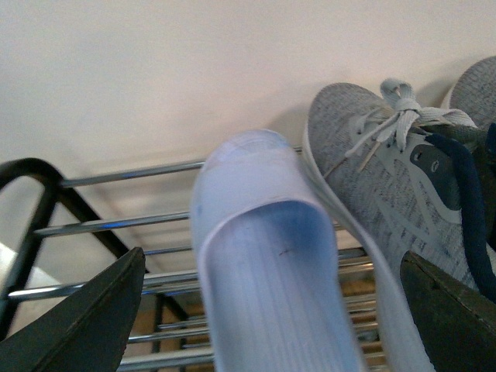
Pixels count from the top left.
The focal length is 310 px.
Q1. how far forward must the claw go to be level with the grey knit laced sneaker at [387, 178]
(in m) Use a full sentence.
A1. Moving straight along its axis, the tool tip reaches the level of the grey knit laced sneaker at [387, 178] after 0.088 meters.

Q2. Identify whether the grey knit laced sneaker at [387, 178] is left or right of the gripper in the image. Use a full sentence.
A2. Aligning the TCP with the grey knit laced sneaker at [387, 178] requires a shift to the right.

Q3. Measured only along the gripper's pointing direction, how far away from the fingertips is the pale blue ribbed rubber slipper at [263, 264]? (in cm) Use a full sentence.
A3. Moving straight along its axis, the tool tip reaches the level of the pale blue ribbed rubber slipper at [263, 264] after 8.8 centimeters.

